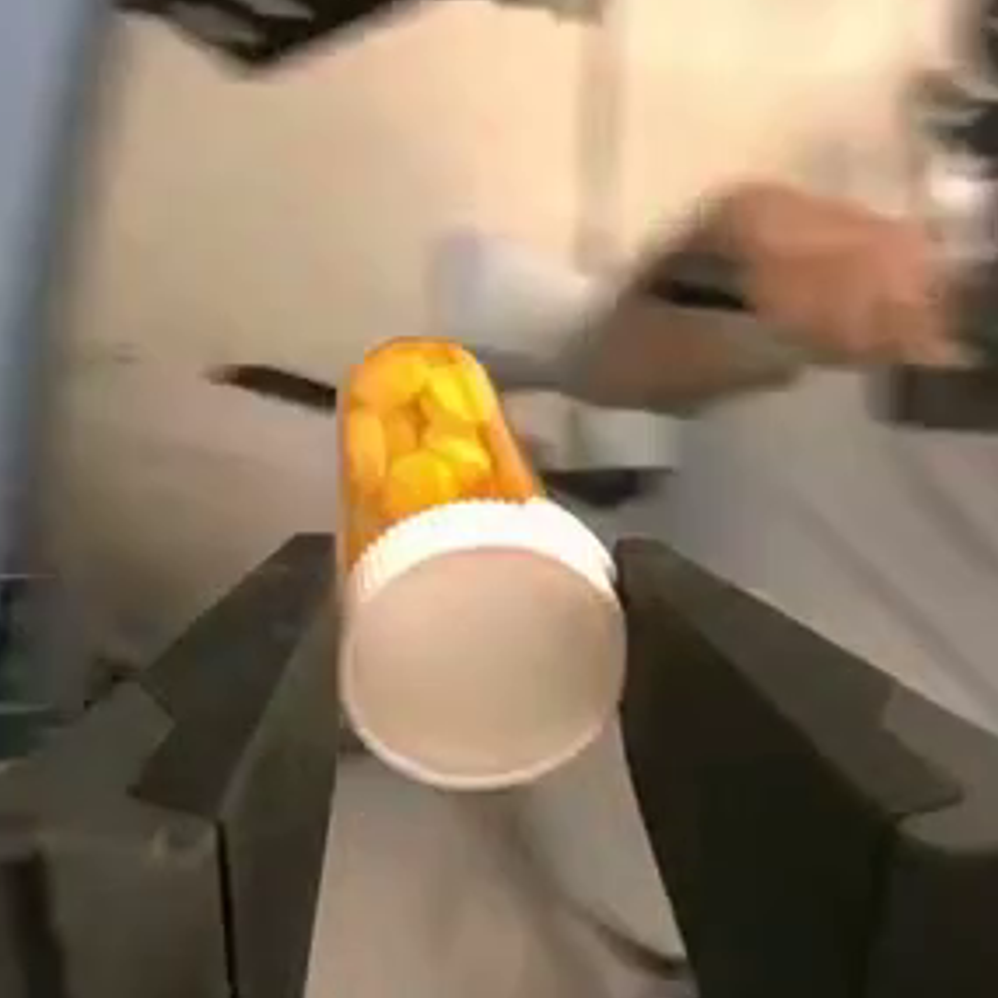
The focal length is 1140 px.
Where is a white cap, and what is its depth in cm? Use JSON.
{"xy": [484, 642], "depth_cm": 9.1}
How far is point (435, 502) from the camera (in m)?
0.099
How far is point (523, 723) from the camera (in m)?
0.092
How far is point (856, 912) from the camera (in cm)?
6.2
